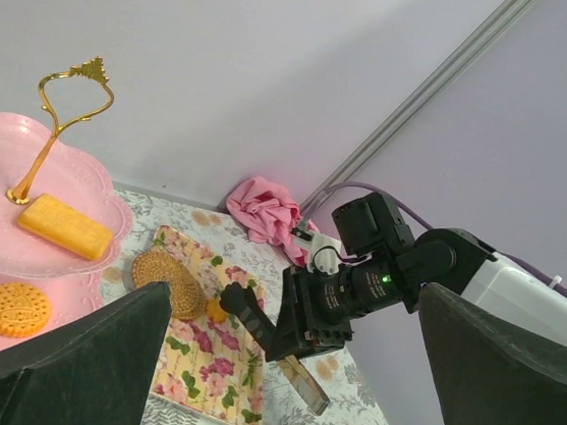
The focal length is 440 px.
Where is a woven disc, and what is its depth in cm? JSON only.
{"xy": [157, 266], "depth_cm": 62.6}
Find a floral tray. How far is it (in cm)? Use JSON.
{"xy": [208, 378], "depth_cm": 57.6}
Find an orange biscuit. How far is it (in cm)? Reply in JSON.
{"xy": [15, 307], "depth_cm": 34.3}
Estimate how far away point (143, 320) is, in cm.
12.6
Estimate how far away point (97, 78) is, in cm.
26.1
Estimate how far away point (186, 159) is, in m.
0.77
